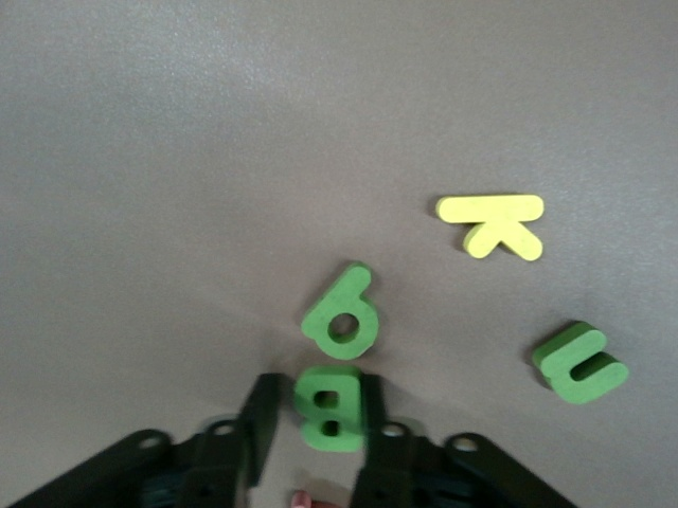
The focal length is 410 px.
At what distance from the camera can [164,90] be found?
0.141 metres

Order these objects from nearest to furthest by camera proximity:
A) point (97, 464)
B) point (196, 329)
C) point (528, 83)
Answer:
point (97, 464), point (528, 83), point (196, 329)

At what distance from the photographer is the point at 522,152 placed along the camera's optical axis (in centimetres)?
13.6

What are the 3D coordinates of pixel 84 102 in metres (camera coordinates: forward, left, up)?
(0.144, 0.092, 0.055)

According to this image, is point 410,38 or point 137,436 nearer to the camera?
point 137,436

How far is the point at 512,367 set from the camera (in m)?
0.150

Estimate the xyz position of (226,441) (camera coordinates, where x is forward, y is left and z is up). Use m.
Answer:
(0.112, 0.032, -0.051)

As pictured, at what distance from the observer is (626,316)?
0.144m

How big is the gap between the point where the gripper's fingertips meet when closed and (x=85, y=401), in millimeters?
95

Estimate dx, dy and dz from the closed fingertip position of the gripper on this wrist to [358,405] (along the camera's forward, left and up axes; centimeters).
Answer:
(-1.5, -1.6, 0.9)

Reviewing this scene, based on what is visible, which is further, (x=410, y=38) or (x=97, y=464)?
(x=410, y=38)

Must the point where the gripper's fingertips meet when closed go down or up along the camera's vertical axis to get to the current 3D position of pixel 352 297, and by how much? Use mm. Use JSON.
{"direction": "up", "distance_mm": 49}

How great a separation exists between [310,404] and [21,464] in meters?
0.131

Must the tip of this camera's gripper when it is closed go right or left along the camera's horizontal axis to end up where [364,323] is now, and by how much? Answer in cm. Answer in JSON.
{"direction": "right", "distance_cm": 1.8}

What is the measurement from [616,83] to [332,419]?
0.489 feet

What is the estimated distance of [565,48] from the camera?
0.426 ft

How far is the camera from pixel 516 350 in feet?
0.488

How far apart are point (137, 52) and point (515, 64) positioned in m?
0.127

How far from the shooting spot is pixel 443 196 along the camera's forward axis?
14.1cm

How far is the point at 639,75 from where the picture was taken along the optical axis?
0.130m

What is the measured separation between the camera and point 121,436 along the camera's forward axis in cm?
16.8

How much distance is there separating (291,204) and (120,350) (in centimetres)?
9.0

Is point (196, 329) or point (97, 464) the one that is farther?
point (196, 329)

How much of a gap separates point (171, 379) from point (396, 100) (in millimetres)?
135

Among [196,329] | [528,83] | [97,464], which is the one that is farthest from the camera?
[196,329]

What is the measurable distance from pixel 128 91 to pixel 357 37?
0.267 ft

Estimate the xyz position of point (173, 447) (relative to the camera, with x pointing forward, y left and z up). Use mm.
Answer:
(116, 48, -54)
